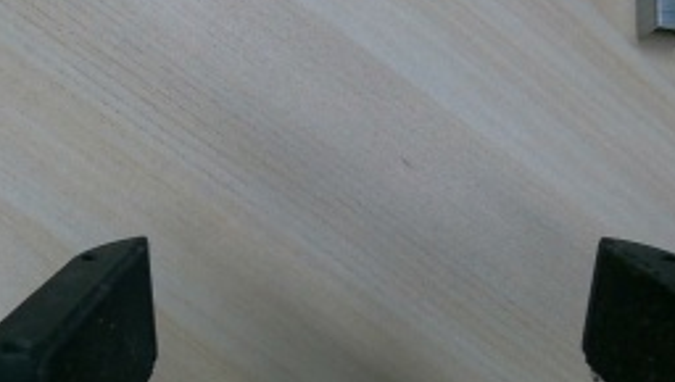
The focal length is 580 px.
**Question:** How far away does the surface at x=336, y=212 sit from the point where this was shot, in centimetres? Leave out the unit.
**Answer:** 13.8

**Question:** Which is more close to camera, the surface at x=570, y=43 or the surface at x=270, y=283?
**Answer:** surface at x=270, y=283

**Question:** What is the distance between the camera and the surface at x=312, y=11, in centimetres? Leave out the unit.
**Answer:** 14.8

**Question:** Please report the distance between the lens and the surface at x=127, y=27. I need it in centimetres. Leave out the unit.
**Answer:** 14.0

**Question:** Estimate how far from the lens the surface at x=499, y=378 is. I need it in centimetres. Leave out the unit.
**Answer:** 13.7

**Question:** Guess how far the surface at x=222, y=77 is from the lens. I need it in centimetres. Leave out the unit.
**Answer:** 14.1

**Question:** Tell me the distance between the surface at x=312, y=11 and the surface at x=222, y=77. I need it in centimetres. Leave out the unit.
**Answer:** 2.9

